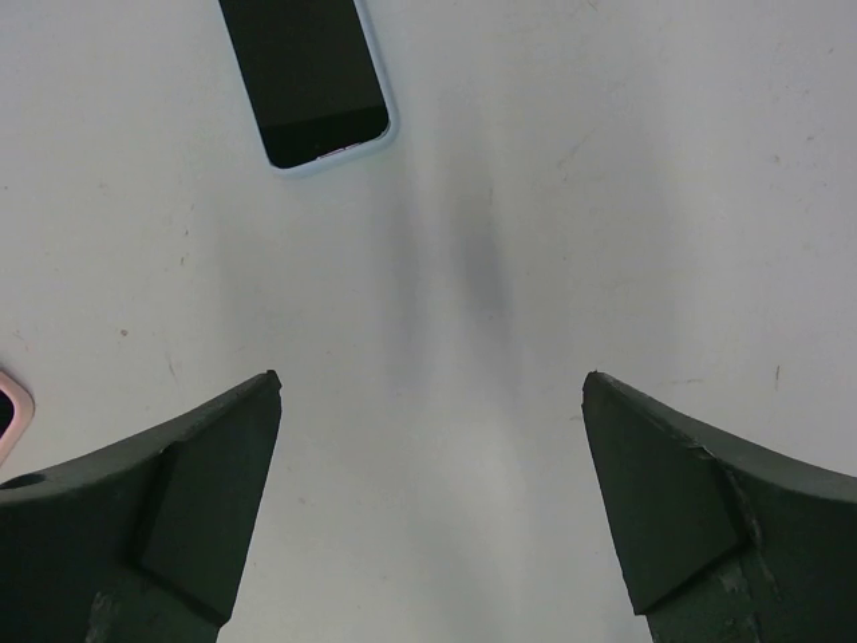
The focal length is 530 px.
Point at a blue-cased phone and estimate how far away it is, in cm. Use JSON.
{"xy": [307, 74], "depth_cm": 27.6}
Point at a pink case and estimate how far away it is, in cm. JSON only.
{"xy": [8, 402], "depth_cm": 31.2}
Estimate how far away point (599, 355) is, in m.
0.276
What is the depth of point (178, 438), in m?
0.096
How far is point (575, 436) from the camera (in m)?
0.280
